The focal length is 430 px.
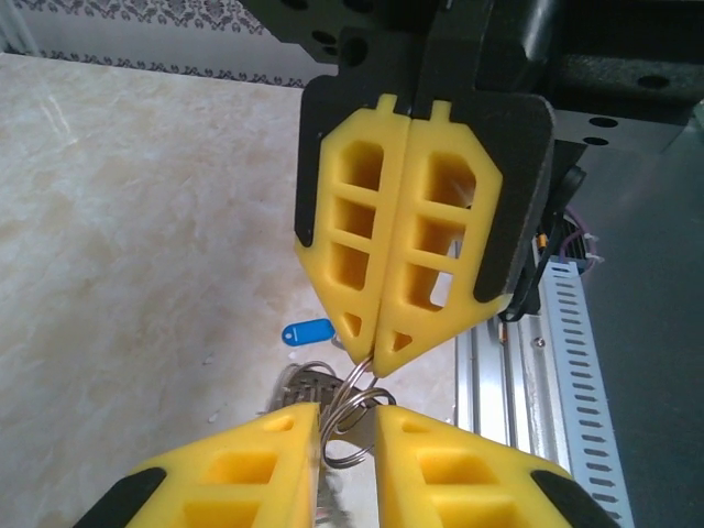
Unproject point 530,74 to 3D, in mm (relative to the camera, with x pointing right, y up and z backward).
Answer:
(33, 34, -75)

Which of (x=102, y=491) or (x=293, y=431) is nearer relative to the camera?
(x=293, y=431)

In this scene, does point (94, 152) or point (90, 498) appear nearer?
point (90, 498)

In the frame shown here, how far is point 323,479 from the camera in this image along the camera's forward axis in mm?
325

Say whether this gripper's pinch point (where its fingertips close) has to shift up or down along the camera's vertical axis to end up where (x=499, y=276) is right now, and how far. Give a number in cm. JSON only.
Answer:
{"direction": "up", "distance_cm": 3.2}

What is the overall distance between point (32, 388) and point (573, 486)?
0.42m

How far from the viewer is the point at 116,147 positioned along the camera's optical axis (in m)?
0.55

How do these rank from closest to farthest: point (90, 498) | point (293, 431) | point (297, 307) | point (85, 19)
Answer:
point (293, 431), point (90, 498), point (297, 307), point (85, 19)

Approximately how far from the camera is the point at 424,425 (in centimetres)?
8.1

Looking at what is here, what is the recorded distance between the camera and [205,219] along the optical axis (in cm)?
47.8

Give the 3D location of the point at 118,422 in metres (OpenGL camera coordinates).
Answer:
(-0.181, -0.124, -0.343)

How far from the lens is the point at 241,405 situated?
0.36 metres

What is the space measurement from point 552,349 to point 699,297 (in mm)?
180

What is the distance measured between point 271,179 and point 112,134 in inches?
9.03

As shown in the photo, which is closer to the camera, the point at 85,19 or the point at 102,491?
the point at 102,491

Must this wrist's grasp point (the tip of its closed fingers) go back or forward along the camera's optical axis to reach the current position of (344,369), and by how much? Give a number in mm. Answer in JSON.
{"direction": "forward", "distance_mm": 285}

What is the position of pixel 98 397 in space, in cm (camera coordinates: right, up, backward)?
(-20.4, -10.7, -35.4)

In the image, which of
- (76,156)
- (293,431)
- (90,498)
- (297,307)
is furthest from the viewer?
(76,156)

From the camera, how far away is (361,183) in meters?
0.10

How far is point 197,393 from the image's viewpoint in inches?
14.18

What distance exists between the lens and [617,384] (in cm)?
37.8

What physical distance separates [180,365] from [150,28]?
1.906 feet

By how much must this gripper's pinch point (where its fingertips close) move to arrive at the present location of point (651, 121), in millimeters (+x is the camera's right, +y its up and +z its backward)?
(73, 69, -8)

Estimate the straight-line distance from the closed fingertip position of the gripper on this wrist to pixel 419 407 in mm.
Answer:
286

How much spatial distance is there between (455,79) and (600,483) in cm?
36.6

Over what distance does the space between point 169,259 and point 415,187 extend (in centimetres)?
40.4

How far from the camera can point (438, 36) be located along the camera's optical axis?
0.256ft
